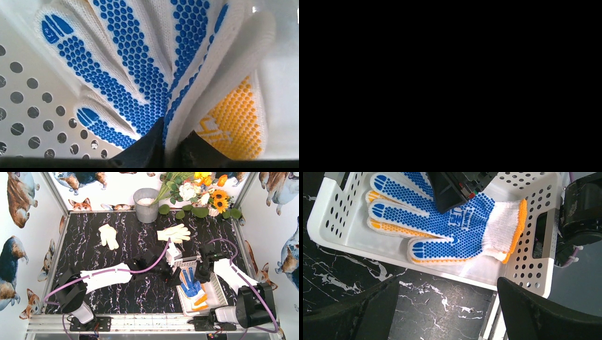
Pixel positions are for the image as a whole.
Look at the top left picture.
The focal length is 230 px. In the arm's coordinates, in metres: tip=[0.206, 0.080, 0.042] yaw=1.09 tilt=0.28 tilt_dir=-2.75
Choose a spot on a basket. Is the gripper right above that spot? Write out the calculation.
Basket: pixel (27, 118)
Where the gripper would land: (181, 93)
Error right in the image ≈ -0.102 m
Error up in the image ≈ -0.006 m
Image right, in the arm's axes = (cos(yaw), sin(yaw)) = (cos(1.09), sin(1.09)) = (0.462, 0.887)
Image up, in the arm's axes = (-sin(yaw), cos(yaw)) = (-0.887, 0.462)
Move = error right × image right + error up × image up = -0.102 × (0.462, 0.887) + (-0.006) × (-0.887, 0.462) = (-0.042, -0.093) m
Target = tip + move = (0.206, 0.080) + (-0.042, -0.093) = (0.164, -0.013) m
Distance to move = √((-0.042)² + (-0.093)²) = 0.102 m
Lined up (within 0.02 m)? 0.102 ≥ 0.02, so no
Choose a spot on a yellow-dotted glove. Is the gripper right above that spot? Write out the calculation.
Yellow-dotted glove: pixel (236, 124)
Where the gripper would land: (181, 93)
Error right in the image ≈ 0.043 m
Error up in the image ≈ -0.006 m
Image right, in the arm's axes = (cos(yaw), sin(yaw)) = (cos(1.09), sin(1.09)) = (0.462, 0.887)
Image up, in the arm's axes = (-sin(yaw), cos(yaw)) = (-0.887, 0.462)
Move = error right × image right + error up × image up = 0.043 × (0.462, 0.887) + (-0.006) × (-0.887, 0.462) = (0.025, 0.035) m
Target = tip + move = (0.206, 0.080) + (0.025, 0.035) = (0.231, 0.115) m
Distance to move = √(0.025² + 0.035²) = 0.043 m
Lined up (within 0.02 m)? 0.043 ≥ 0.02, so no
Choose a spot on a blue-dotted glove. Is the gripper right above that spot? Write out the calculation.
Blue-dotted glove: pixel (136, 67)
Where the gripper would land: (181, 93)
Error right in the image ≈ -0.022 m
Error up in the image ≈ 0.037 m
Image right, in the arm's axes = (cos(yaw), sin(yaw)) = (cos(1.09), sin(1.09)) = (0.462, 0.887)
Image up, in the arm's axes = (-sin(yaw), cos(yaw)) = (-0.887, 0.462)
Move = error right × image right + error up × image up = -0.022 × (0.462, 0.887) + 0.037 × (-0.887, 0.462) = (-0.043, -0.002) m
Target = tip + move = (0.206, 0.080) + (-0.043, -0.002) = (0.163, 0.078) m
Distance to move = √((-0.043)² + (-0.002)²) = 0.043 m
Lined up (within 0.02 m)? 0.043 ≥ 0.02, so no
